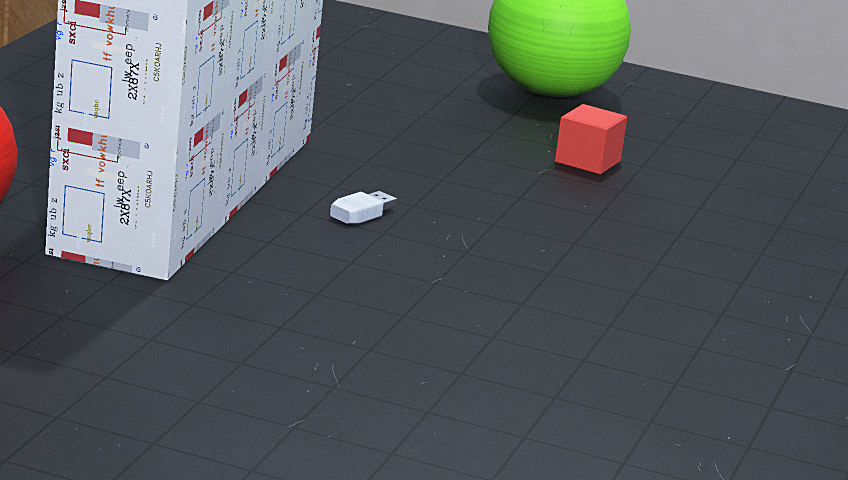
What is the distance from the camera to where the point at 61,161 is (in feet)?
3.56

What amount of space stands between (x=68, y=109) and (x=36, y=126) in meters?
0.18

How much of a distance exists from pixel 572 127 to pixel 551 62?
0.08m

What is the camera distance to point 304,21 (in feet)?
4.01

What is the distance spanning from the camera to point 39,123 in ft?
4.13

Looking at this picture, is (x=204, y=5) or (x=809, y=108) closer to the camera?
(x=204, y=5)

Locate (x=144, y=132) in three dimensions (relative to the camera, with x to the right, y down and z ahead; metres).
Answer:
(-0.123, -0.047, 1.069)

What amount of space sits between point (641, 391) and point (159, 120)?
0.24 meters

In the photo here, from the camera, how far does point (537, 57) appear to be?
1.35m

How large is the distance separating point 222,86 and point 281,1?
0.08 meters

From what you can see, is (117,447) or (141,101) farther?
(141,101)

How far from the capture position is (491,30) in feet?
4.50

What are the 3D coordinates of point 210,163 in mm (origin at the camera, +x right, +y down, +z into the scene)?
(-98, -35, 1119)

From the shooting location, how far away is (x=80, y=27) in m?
1.06

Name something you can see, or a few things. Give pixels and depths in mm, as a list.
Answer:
- cube (591, 139): 1272 mm

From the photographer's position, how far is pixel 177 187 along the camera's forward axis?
1.08 m

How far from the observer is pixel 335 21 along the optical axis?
4.829ft

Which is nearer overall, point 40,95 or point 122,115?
point 122,115
